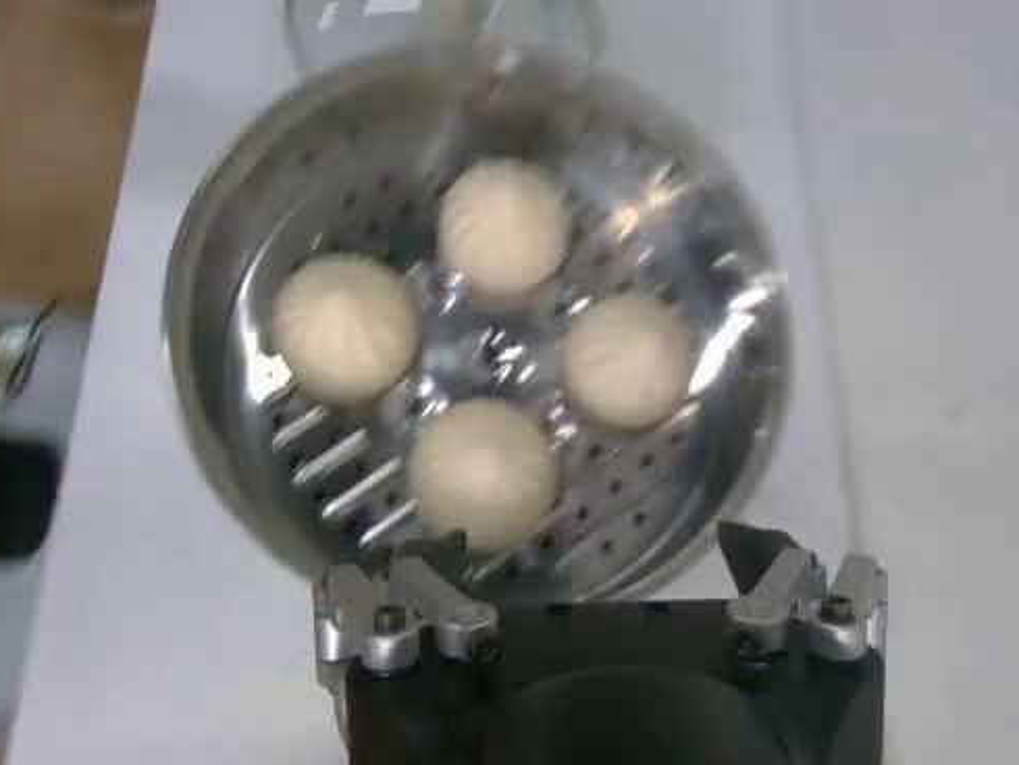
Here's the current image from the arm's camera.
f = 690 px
Test: the baozi width greater than 2 inches? (Y/N)
Y
which is nearer, the baozi or the steamer
Reply in plain English.
Going with the steamer.
